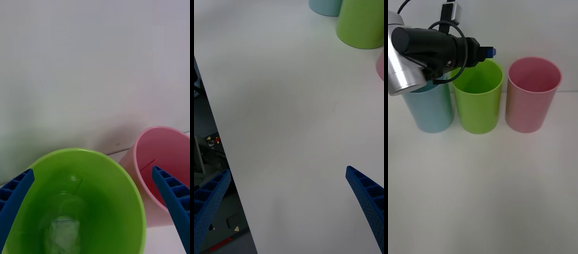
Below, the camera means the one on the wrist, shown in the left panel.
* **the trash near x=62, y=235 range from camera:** 305 millimetres
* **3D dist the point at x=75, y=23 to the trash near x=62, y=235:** 354 millimetres
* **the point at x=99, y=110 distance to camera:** 298 millimetres
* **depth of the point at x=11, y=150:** 285 millimetres
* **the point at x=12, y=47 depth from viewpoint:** 157 millimetres
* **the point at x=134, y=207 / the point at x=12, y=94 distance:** 223 millimetres
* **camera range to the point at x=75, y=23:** 162 millimetres
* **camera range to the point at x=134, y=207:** 215 millimetres
